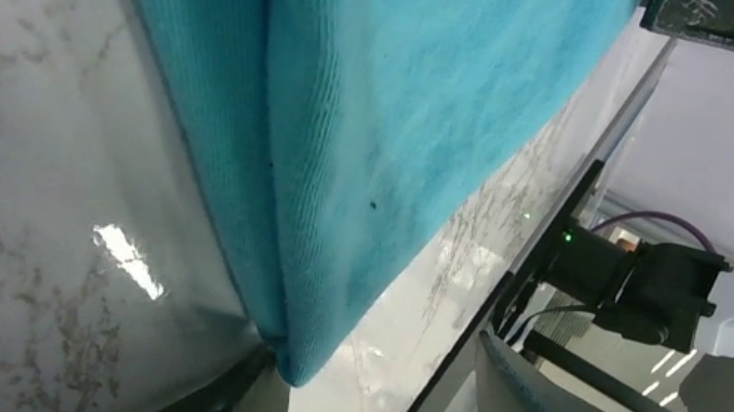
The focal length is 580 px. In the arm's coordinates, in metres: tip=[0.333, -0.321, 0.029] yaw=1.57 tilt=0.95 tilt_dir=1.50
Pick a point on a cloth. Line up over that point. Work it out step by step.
Cloth: pixel (361, 61)
Going straight down, the gripper lands at: (313, 303)
Gap right in the picture ≈ 0.002 m
Gap up in the picture ≈ 0.080 m
Picture right, in the arm's axes = (cos(yaw), sin(yaw)) = (cos(1.57), sin(1.57)) = (0.001, 1.000)
Picture up, in the arm's axes = (-sin(yaw), cos(yaw)) = (-1.000, 0.001)
Move = gap right * picture right + gap up * picture up = 0.002 * (0.001, 1.000) + 0.080 * (-1.000, 0.001) = (-0.080, 0.002) m
New position = tip + move = (0.333, -0.321) + (-0.080, 0.002) = (0.253, -0.319) m
Length of the move = sqrt((-0.080)^2 + 0.002^2) = 0.080 m
Lined up already (within 0.02 m)? 0.080 >= 0.02, so no
